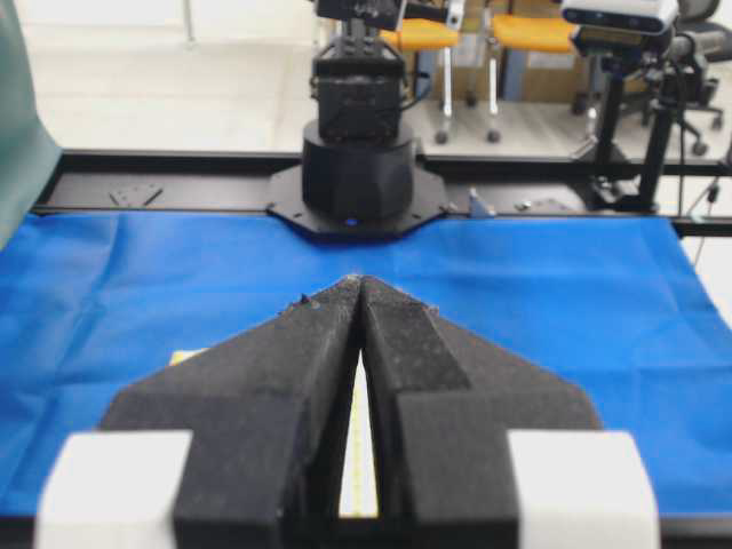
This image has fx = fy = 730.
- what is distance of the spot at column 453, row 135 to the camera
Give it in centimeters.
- It's roughly 306.8 cm from the lens.
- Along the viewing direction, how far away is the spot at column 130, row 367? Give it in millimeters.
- Maybe 118 mm.
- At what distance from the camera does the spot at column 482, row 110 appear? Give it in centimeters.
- Around 333.3 cm.
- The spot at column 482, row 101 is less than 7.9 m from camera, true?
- Yep.
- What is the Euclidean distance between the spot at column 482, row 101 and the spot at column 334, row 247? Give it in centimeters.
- It comes to 284.1 cm.
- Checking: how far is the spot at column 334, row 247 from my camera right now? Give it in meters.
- 0.737 m from the camera.
